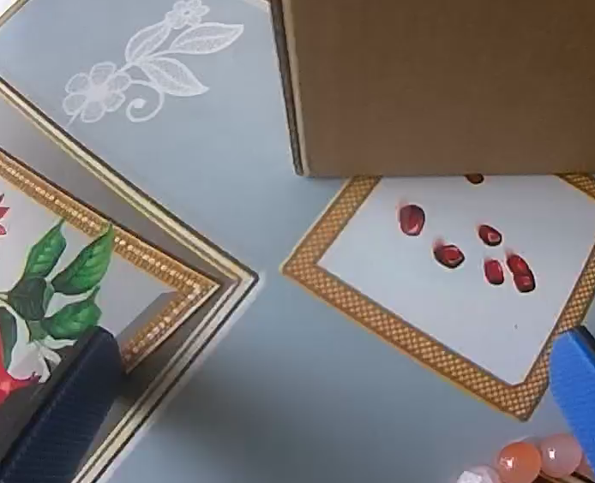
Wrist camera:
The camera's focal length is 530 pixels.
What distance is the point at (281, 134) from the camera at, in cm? About 13.7 centimeters
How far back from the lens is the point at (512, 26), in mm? About 75 millimeters
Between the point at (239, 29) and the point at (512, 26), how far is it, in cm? About 9.8 centimeters
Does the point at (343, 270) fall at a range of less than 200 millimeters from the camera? Yep
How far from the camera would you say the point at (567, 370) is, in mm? About 98 millimeters
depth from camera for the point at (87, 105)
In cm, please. About 14.5 centimeters
